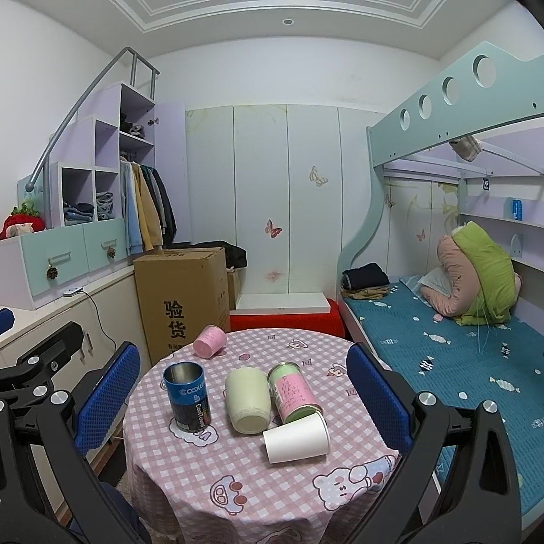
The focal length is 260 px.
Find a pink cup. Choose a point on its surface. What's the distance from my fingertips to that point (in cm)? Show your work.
Where the fingertips would meet: at (243, 343), depth ≈ 12.9 cm
Pink cup: at (209, 341), depth ≈ 60.6 cm
Forward = object depth − fingertip depth = 60.6 − 12.9 = 47.7 cm
Right of the fingertips ≈ -7.8 cm
Down from the fingertips ≈ 13.1 cm
Straight-line distance = √(forward² + right² + down²) = √(47.7² + (-7.8)² + 13.1²) = 50.1 cm
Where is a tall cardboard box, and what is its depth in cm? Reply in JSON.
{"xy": [183, 301], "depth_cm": 130.7}
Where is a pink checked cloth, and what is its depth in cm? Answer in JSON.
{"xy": [224, 469], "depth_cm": 29.8}
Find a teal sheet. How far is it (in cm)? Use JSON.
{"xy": [450, 347], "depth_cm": 90.5}
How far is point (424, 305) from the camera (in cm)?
139.8
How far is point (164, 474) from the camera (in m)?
0.28
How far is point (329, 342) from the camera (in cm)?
64.2
